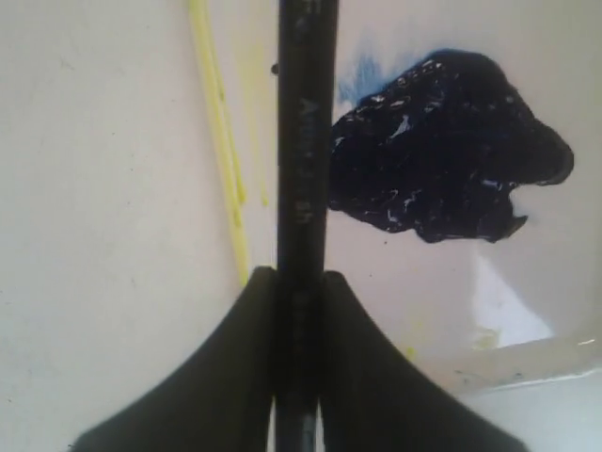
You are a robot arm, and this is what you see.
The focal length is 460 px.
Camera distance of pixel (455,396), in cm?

25.3 cm

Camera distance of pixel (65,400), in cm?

23.3 cm

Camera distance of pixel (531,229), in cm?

23.6 cm

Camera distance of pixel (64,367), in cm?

22.9 cm

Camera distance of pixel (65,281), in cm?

21.9 cm

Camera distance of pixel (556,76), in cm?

22.0 cm

